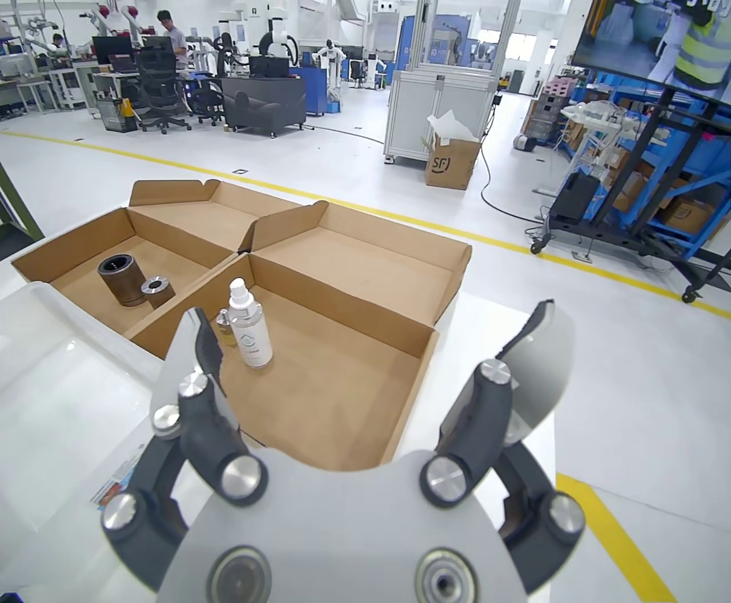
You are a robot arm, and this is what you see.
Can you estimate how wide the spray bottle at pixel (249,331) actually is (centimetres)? about 4.0 cm
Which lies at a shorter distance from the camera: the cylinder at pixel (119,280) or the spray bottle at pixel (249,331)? the spray bottle
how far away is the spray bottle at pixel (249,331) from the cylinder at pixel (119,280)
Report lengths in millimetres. about 252 mm
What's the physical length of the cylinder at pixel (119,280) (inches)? about 3.4 in
